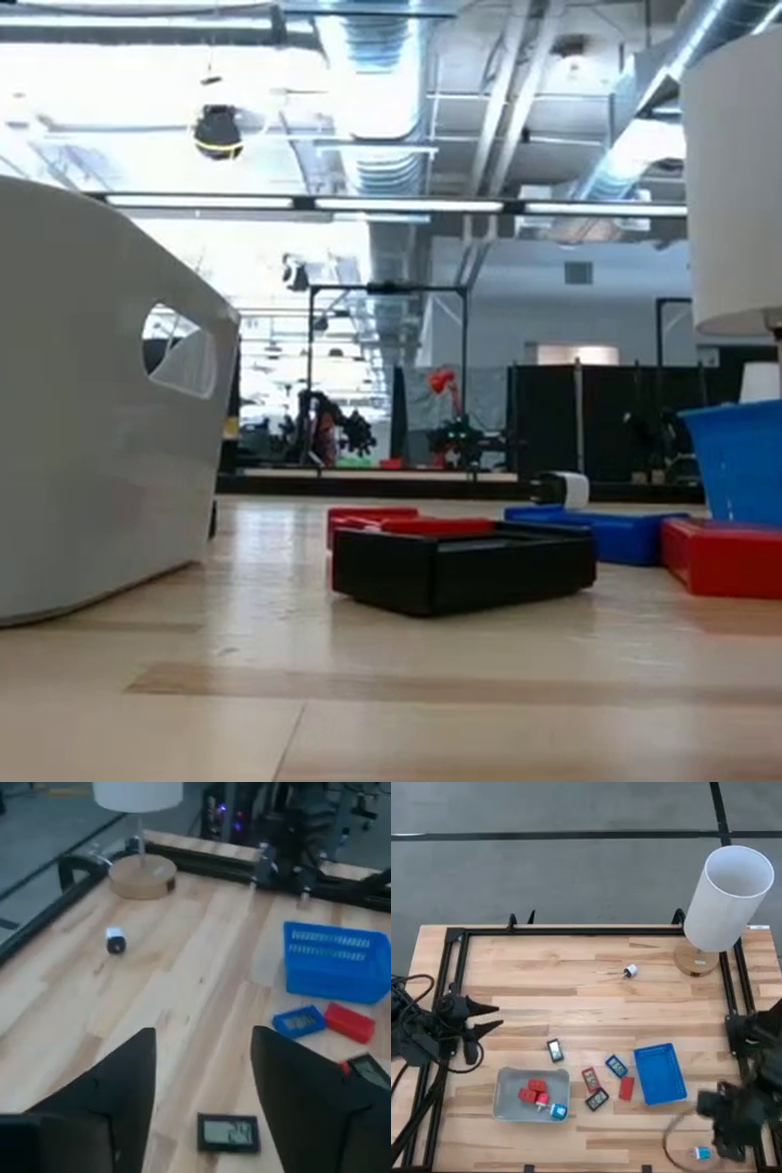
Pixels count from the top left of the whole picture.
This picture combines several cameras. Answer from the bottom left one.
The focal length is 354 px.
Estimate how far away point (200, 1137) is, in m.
0.354
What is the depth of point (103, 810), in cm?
377.0
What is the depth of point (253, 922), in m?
0.657
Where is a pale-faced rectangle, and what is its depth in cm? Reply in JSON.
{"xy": [227, 1132], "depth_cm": 35.9}
